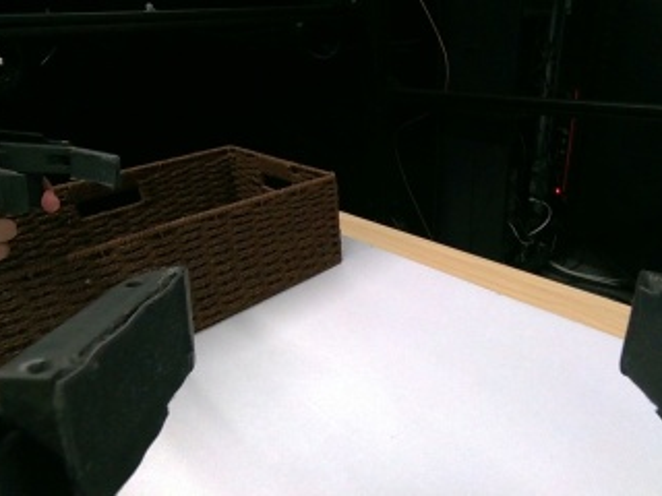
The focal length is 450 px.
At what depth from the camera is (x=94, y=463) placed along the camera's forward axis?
6.4 cm

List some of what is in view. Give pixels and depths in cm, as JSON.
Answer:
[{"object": "basket", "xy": [234, 238], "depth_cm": 47.7}]

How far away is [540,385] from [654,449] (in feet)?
0.277

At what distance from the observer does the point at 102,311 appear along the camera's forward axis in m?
0.074

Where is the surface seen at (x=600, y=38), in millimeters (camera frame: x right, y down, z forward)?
(776, -604, 1232)

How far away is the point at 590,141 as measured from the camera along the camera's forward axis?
4.380ft

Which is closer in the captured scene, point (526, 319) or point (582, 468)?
point (582, 468)

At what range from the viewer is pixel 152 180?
25.79 inches

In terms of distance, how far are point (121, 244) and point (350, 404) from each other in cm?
24.2

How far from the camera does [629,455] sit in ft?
0.941

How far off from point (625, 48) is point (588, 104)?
0.514 metres

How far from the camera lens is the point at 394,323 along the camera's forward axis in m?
0.452

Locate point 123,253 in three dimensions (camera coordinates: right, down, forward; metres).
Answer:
(-0.184, 0.005, 0.412)

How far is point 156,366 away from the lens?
0.079 metres

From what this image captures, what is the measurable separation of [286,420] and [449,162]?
116.4 centimetres

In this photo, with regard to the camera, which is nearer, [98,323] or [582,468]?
[98,323]

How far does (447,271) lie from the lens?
0.571 m

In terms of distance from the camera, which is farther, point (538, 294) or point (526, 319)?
point (538, 294)
